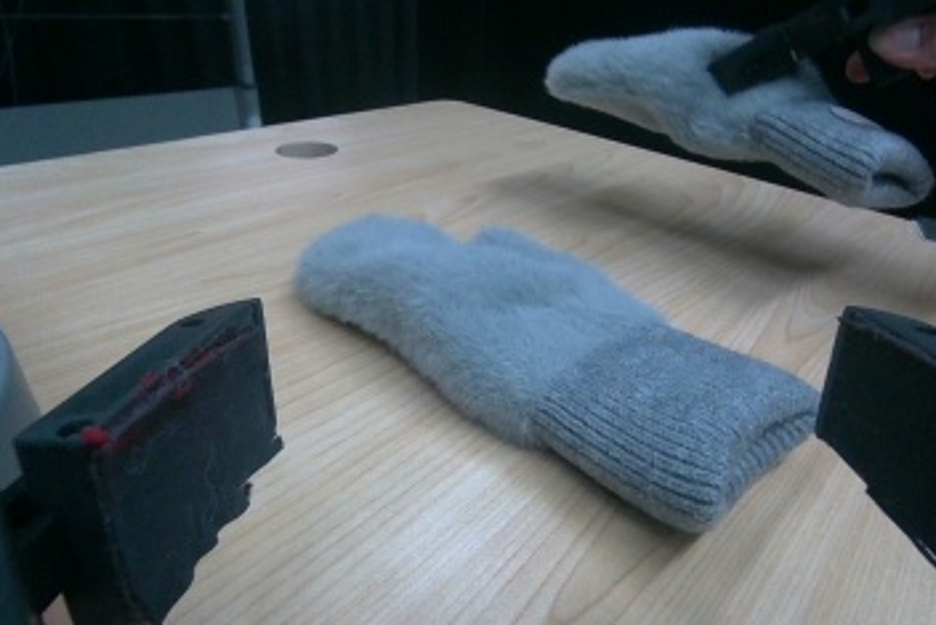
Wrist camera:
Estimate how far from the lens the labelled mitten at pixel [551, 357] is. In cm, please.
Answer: 20 cm
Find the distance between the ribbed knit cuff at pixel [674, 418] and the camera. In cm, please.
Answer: 17 cm
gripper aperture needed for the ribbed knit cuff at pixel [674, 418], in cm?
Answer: 6 cm
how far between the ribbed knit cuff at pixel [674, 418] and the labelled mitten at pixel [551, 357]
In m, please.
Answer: 0.05 m
